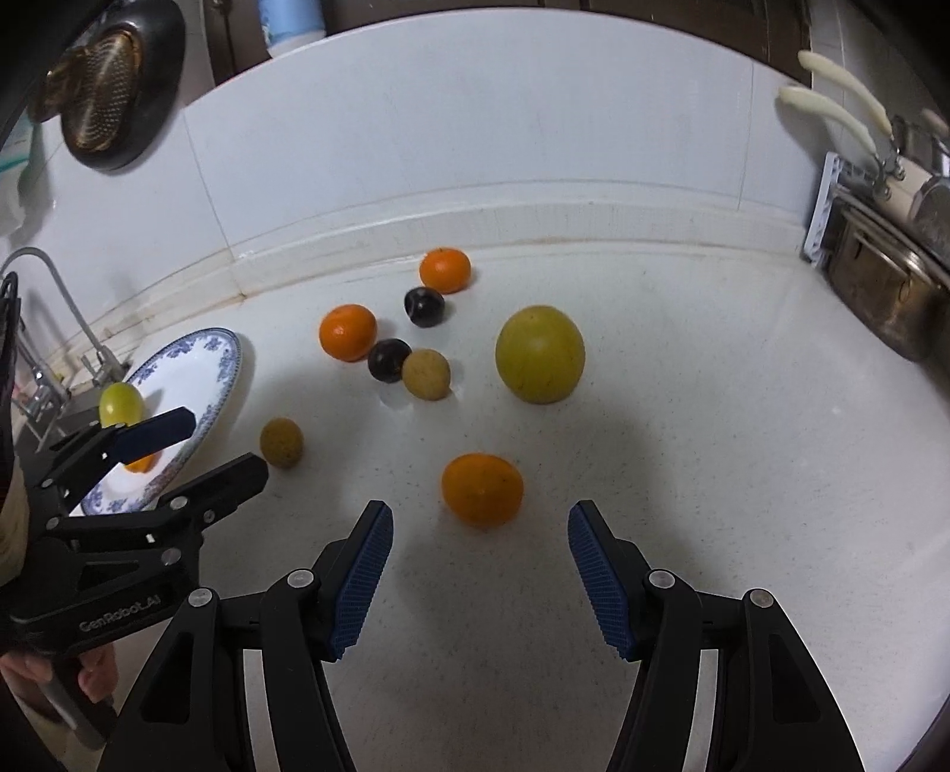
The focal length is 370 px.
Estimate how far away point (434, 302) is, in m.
0.242
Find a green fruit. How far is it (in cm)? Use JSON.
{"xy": [539, 350], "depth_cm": 17.2}
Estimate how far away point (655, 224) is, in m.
0.316
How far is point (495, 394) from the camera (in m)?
0.208
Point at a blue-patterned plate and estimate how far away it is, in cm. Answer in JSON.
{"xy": [193, 373], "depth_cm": 25.6}
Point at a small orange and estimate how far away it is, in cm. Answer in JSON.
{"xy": [348, 331], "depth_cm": 22.0}
